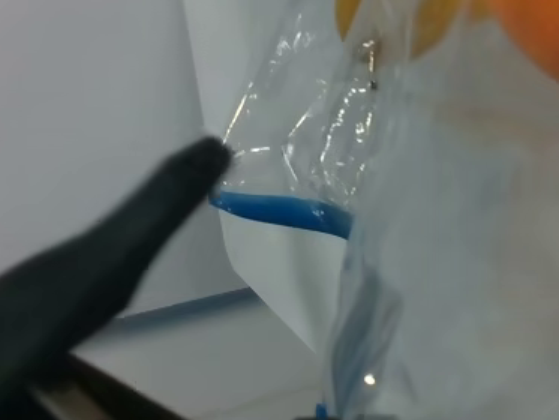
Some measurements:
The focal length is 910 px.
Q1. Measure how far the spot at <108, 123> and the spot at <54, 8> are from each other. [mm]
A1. roughly 107 mm

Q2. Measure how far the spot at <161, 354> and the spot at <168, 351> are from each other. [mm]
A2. roughly 12 mm

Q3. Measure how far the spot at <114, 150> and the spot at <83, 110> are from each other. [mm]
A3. roughly 45 mm

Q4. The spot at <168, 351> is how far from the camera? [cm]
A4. roughly 136.4 cm

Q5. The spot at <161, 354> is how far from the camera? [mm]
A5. roughly 1361 mm

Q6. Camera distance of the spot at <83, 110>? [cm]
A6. roughly 81.8 cm

